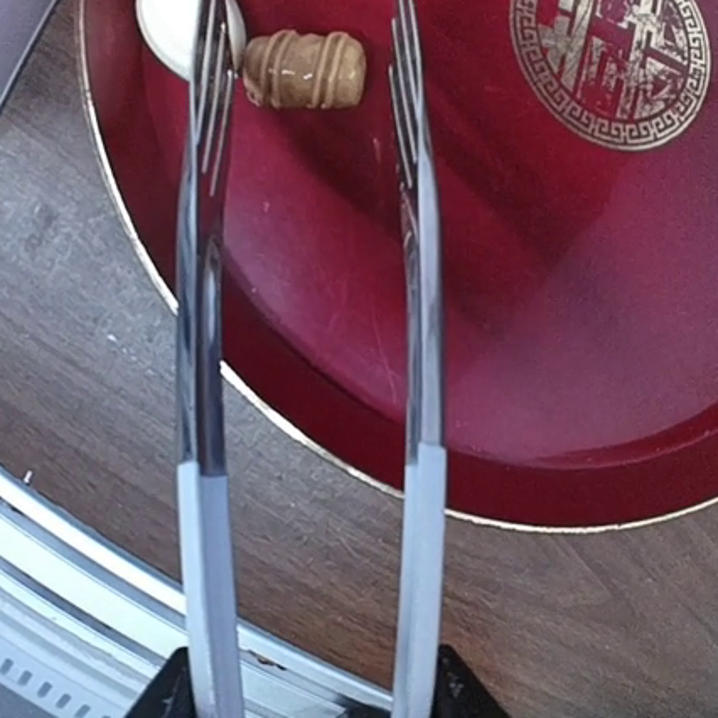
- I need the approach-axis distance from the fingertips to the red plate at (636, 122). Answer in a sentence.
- The remaining forward travel before the fingers are even with the red plate is 97 mm.
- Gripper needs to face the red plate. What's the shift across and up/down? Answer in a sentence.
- Centering the claw on the red plate means moving it 98 mm right and 97 mm up.
